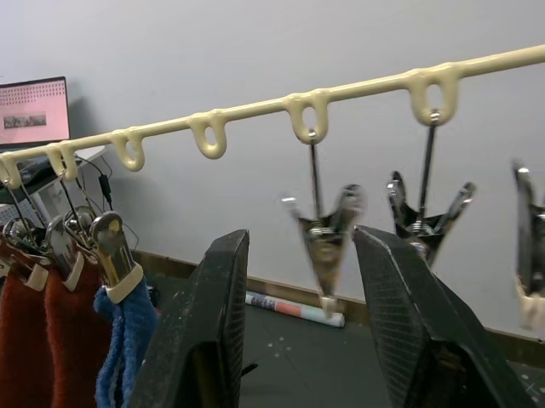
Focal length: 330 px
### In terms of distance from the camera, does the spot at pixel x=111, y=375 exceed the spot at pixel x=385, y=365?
Yes

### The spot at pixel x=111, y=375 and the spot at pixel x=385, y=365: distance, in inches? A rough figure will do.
6

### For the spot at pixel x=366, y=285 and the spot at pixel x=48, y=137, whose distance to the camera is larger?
spot at pixel x=48, y=137

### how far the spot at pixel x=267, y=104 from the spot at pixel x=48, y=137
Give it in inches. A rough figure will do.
47

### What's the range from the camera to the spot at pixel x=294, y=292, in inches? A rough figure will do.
43

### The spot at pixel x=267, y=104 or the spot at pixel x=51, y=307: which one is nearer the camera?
spot at pixel x=267, y=104

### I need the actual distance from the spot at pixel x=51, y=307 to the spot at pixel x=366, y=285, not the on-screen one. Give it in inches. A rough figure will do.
7

